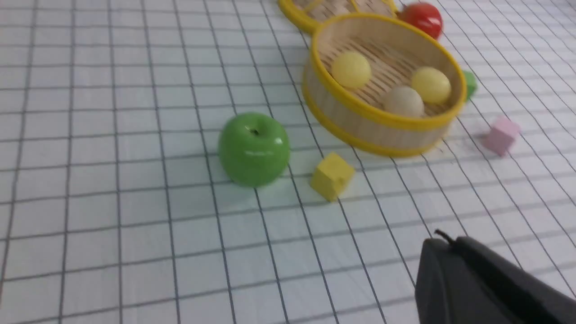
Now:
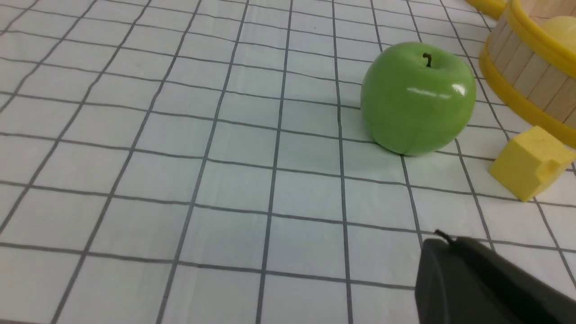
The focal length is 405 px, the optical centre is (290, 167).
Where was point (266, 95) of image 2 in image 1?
[150, 158]
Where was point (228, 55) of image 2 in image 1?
[111, 125]
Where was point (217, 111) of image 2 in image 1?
[117, 183]
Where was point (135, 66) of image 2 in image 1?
[40, 157]
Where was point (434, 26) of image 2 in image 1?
[267, 56]
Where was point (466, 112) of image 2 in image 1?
[285, 156]
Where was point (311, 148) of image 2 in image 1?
[192, 197]
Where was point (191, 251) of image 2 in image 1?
[128, 296]
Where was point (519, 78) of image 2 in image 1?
[326, 108]
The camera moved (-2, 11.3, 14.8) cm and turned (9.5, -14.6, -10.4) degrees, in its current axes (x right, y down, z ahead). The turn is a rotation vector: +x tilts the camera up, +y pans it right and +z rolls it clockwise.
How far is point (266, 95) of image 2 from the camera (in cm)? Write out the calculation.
Match in image 1: (150, 158)
Lens distortion: small
Without the rotation = (150, 158) rotated by (-9.5, 14.6, 10.4) degrees = (255, 209)
Shift in y = 209 - 95 = 114 px
Pixels from centre = 209 - 167 = 42 px
Depth = (focal length · move down - pixels from centre · move ahead) / shift = (405 · 11.3 - 42 · 14.8) / 114 = (4576.5 - 621.6) / 114 = 3954.9 / 114 = 34.7 cm
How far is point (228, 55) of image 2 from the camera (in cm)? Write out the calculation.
Match in image 1: (111, 125)
Lens distortion: small
Without the rotation = (111, 125) rotated by (-9.5, 14.6, 10.4) degrees = (228, 173)
Shift in y = 173 - 55 = 118 px
Pixels from centre = 173 - 167 = 6 px
Depth = (focal length · move down - pixels from centre · move ahead) / shift = (405 · 11.3 - 6 · 14.8) / 118 = (4576.5 - 88.8) / 118 = 4487.7 / 118 = 38.0 cm
